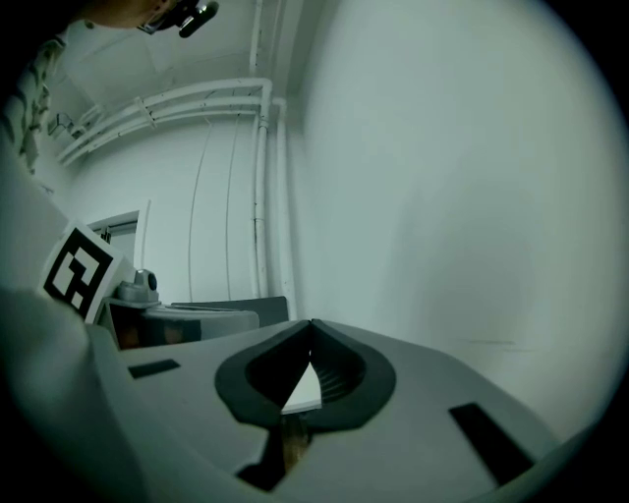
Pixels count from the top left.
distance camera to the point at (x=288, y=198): 114.8 cm
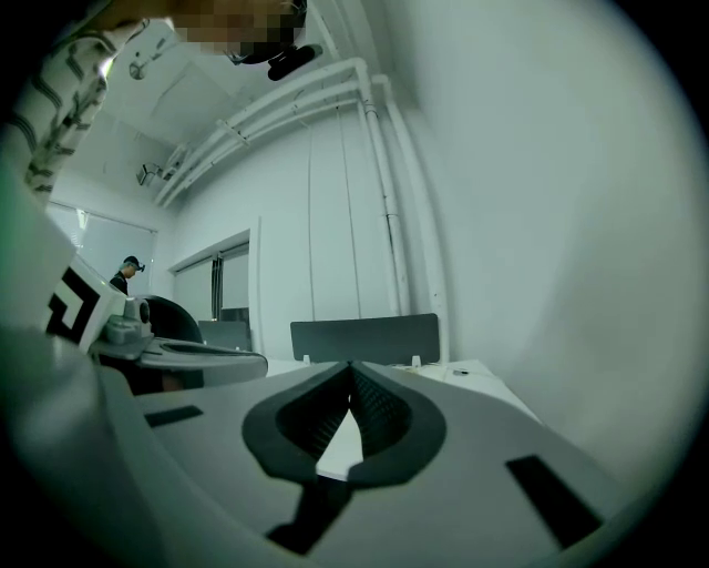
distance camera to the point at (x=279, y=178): 124.0 cm
